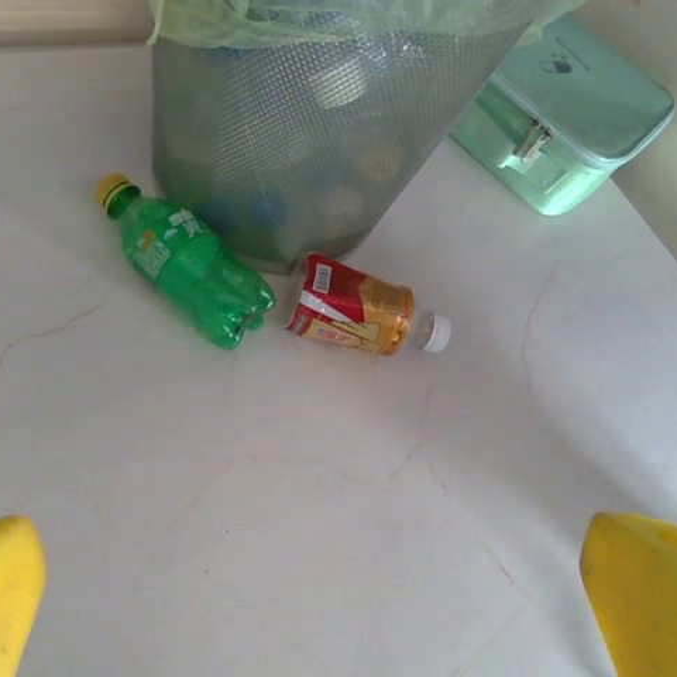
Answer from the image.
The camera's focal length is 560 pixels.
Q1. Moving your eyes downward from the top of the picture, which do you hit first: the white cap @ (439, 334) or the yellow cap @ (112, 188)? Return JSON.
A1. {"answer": "the yellow cap"}

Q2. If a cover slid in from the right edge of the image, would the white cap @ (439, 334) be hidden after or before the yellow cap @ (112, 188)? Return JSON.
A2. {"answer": "before"}

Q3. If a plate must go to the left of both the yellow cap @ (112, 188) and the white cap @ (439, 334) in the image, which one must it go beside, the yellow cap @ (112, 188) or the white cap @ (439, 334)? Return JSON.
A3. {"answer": "the yellow cap"}

